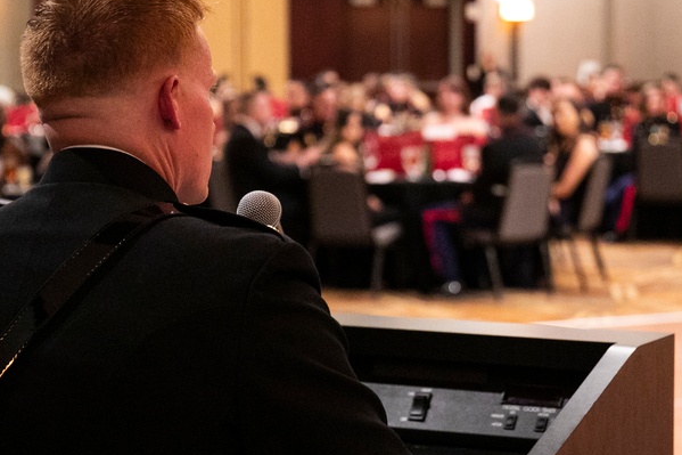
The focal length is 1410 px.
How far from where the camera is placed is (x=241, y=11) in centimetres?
1699

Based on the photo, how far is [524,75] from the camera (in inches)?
737

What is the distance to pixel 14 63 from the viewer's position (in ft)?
56.1

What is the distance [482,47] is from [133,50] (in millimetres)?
17303

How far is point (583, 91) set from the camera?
1573 centimetres

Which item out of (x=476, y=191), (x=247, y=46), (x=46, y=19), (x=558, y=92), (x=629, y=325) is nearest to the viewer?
(x=46, y=19)

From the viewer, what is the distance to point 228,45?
1695cm

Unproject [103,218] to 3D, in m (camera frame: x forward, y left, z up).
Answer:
(1.29, 0.22, 0.01)

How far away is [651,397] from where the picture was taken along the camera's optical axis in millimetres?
1833

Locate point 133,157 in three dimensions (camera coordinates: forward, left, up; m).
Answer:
(1.33, 0.19, 0.07)

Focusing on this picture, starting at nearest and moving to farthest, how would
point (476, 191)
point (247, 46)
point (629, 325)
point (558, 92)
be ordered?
point (629, 325) < point (476, 191) < point (558, 92) < point (247, 46)

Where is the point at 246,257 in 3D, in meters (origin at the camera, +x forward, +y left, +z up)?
(1.23, 0.08, -0.03)

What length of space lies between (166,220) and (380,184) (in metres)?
8.04

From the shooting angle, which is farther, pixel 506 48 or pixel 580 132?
pixel 506 48

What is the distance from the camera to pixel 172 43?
1323 mm

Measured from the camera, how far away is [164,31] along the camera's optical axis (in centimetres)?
132

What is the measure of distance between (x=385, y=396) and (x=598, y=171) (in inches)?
311

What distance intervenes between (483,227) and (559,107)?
169 centimetres

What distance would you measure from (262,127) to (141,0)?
30.7 feet

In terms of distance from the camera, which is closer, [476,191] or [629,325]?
[629,325]

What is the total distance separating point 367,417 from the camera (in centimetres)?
123

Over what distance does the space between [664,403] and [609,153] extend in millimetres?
10247

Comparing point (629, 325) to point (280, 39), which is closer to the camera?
point (629, 325)
